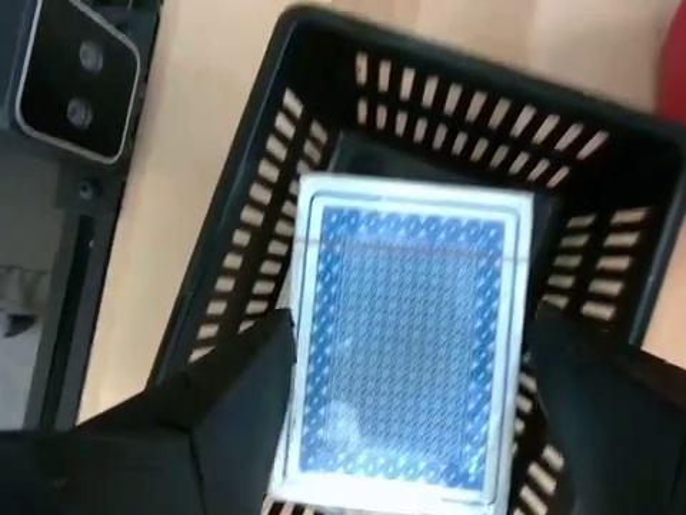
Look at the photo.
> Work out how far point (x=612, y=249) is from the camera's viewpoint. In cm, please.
12.2 cm
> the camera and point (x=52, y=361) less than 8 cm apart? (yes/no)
No
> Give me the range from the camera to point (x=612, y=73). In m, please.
0.159 m
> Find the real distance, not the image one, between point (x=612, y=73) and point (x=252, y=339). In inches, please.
6.2 in
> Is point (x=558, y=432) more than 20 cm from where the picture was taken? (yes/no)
No
